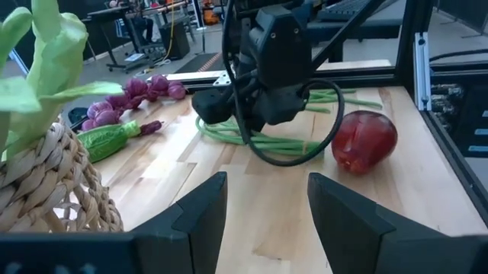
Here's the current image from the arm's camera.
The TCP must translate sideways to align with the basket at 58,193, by 0.119 metres to the left.
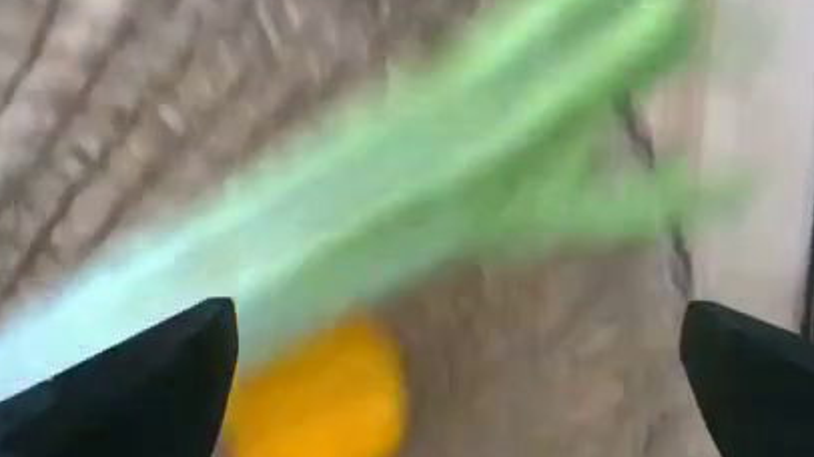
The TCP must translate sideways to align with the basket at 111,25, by 0.177 metres to the left.
